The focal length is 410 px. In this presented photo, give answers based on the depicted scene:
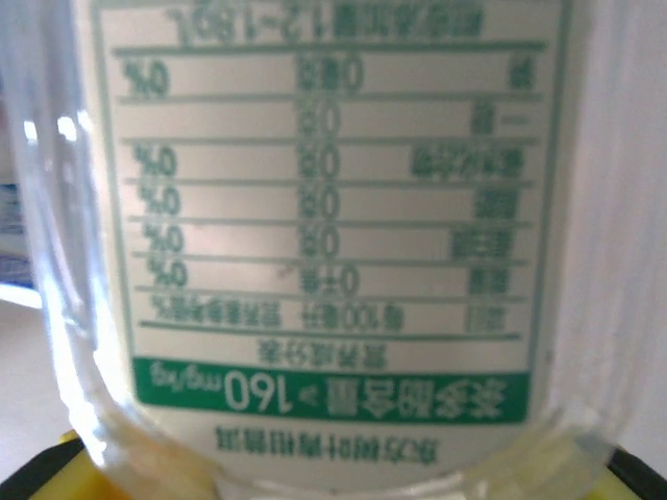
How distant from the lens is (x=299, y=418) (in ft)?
0.138

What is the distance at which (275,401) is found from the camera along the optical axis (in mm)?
43

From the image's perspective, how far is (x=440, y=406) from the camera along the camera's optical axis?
0.041 meters

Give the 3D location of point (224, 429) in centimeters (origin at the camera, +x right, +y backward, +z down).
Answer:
(-1.2, -4.4, 1.9)

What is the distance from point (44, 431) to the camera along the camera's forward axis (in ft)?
0.862

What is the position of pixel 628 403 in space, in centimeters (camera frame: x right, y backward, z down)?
(15.0, -20.4, 7.8)

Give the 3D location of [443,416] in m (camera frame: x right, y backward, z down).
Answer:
(0.011, -0.041, 0.017)

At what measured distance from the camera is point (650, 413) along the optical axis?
202 mm

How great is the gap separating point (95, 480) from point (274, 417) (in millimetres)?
31

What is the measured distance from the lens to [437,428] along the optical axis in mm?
41

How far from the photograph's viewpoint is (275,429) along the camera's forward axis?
0.043 m

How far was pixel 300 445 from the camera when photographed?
4.2 cm

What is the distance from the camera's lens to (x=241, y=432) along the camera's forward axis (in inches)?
1.71
